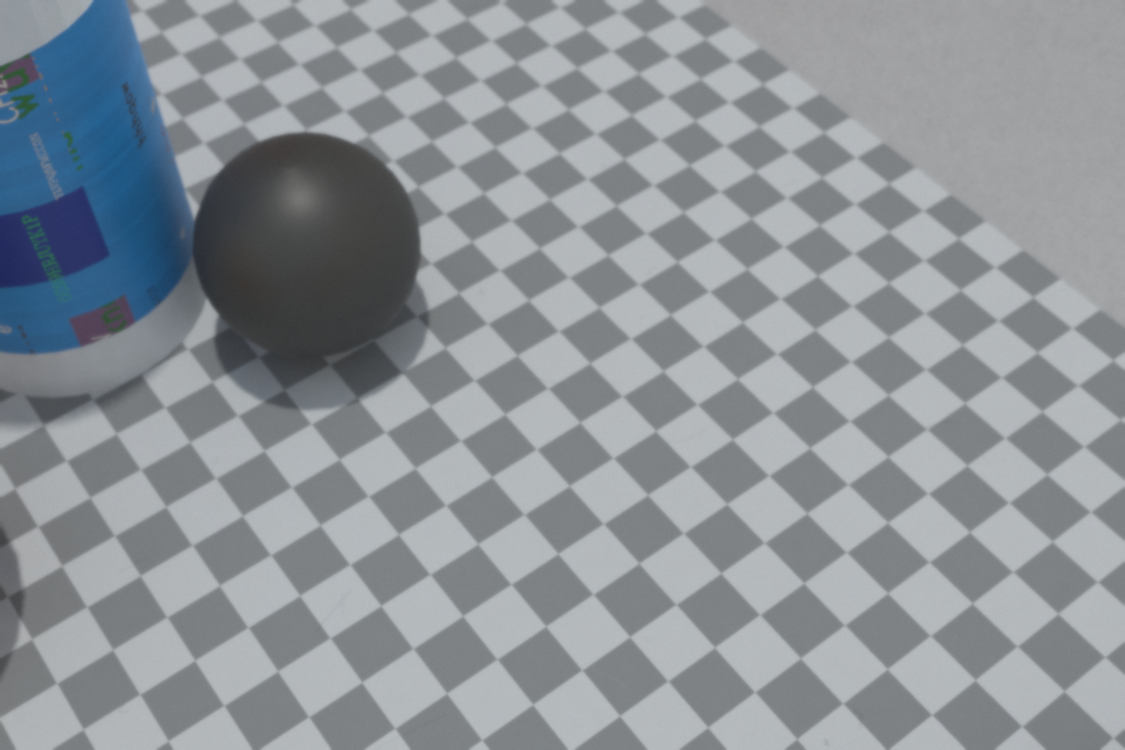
What is the distance between the ball at (x=307, y=244) and pixel (x=336, y=229), measured point to point? Report lengths in cm. Answer: 0.6
How far does the camera sit from pixel (x=336, y=229)? Report lengths in cm. Answer: 27.5
Need the farther of pixel (x=255, y=93) and pixel (x=116, y=129) from the camera. Answer: pixel (x=255, y=93)
Tell me the distance between pixel (x=45, y=723) and pixel (x=402, y=250). Report lengths in cm. Answer: 11.2
Give the depth of the ball at (x=307, y=244) relative to the camera. Report lengths in cm. Answer: 27.3
distance camera pixel (x=402, y=250)
Report lengths in cm. Answer: 28.6
